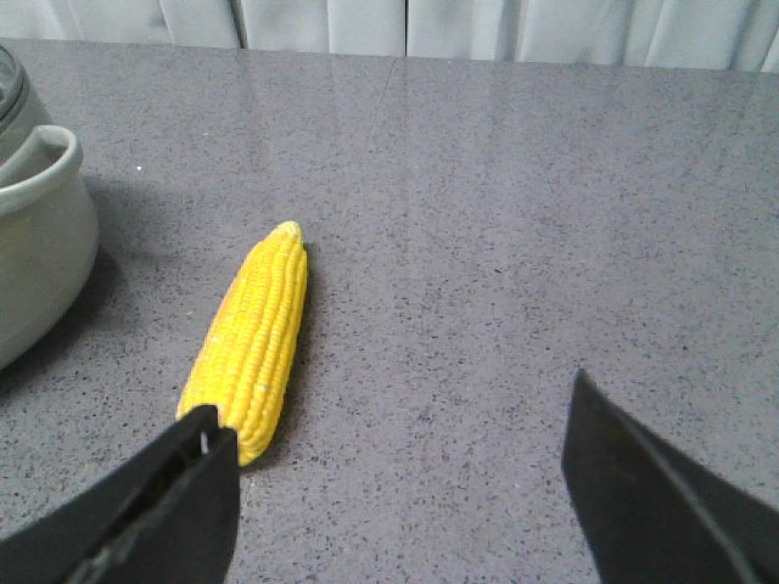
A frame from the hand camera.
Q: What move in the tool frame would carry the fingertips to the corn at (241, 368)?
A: 7.8 centimetres to the left, 8.0 centimetres down, 17.3 centimetres forward
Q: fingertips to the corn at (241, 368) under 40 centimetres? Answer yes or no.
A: Yes
